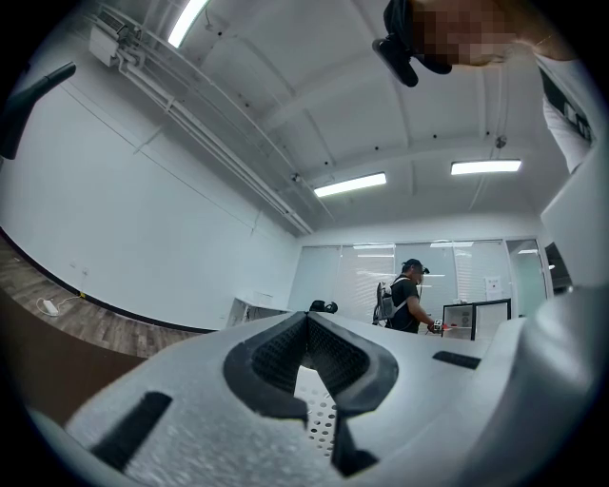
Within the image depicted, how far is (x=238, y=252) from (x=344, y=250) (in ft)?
7.002

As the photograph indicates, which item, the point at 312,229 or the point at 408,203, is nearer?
the point at 408,203

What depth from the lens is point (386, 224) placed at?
2708 mm

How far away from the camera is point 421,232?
223.4 centimetres

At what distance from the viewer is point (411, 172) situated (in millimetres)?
2188

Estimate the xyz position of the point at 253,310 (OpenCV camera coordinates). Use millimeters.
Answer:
(-937, 1272, 2452)

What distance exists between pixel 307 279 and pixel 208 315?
2.077 meters

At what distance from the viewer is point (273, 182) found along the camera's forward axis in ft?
10.121

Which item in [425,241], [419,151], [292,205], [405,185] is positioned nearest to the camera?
[419,151]

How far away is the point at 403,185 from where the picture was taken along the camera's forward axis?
8.370 feet

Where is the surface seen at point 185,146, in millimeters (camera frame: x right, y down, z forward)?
(-1962, -1589, 1692)

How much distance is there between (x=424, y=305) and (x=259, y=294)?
274.2 cm

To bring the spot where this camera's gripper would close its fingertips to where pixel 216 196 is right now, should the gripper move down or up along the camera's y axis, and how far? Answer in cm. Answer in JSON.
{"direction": "up", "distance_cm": 86.4}

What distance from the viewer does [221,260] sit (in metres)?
2.248

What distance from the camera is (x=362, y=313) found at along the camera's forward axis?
2233mm

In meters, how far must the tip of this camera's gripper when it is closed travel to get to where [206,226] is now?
2.554

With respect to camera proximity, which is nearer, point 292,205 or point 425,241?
point 425,241

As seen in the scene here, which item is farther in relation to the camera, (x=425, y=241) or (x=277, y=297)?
(x=277, y=297)

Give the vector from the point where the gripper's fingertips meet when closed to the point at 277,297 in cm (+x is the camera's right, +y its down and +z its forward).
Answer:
(-60.9, 119.3, 300.6)

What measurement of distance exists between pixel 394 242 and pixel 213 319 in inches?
139.10

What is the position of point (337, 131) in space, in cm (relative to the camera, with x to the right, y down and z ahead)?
(59.5, -197.4, 213.4)

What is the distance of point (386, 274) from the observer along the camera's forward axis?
7.542ft

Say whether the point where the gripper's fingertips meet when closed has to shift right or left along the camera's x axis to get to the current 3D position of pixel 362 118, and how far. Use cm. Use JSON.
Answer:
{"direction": "right", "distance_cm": 94.4}

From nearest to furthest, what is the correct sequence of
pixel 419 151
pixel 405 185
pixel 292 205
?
pixel 419 151 → pixel 405 185 → pixel 292 205

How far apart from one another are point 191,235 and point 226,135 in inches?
76.68

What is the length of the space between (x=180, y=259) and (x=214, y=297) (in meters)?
0.836

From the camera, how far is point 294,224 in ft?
10.967
